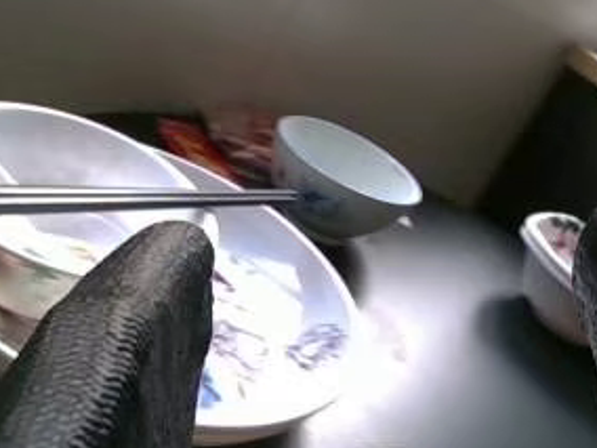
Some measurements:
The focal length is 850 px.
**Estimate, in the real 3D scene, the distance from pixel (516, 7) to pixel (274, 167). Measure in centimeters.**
35.5 cm

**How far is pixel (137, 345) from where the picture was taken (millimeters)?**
71 mm

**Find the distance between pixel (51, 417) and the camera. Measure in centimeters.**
6.2 cm

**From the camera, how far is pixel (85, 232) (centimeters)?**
40.0 cm

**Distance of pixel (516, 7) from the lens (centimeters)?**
78.5 cm

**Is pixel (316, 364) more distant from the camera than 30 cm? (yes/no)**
yes

